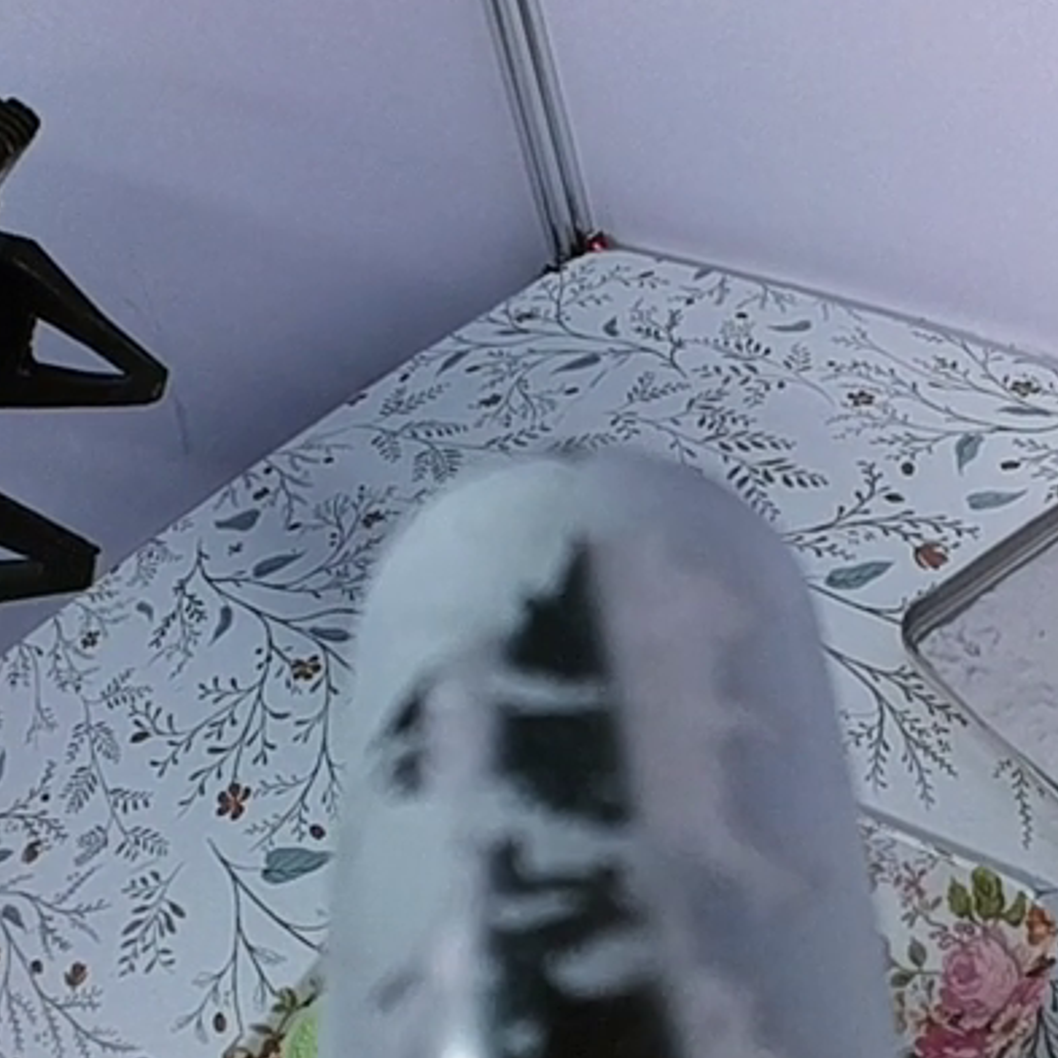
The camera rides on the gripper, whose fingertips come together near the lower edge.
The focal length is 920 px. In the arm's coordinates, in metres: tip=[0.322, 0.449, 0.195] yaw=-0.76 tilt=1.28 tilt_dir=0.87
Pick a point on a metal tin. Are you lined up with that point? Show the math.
Metal tin: at (948, 601)
Spot straight below the gripper: below the picture
Error right in the picture ≈ 0.109 m
Error up in the picture ≈ 0.228 m
Picture right, in the arm's axes = (cos(yaw), sin(yaw)) = (cos(-0.76), sin(-0.76)) = (0.725, -0.689)
Picture up, in the arm's axes = (-sin(yaw), cos(yaw)) = (0.689, 0.725)
Move = error right · picture right + error up · picture up = 0.109 · (0.725, -0.689) + 0.228 · (0.689, 0.725) = (0.236, 0.090) m
Target = tip + move = (0.322, 0.449) + (0.236, 0.090) = (0.558, 0.539) m
Length of the move = √(0.236² + 0.090²) = 0.253 m
Lined up (within 0.02 m)? 0.253 ≥ 0.02, so no
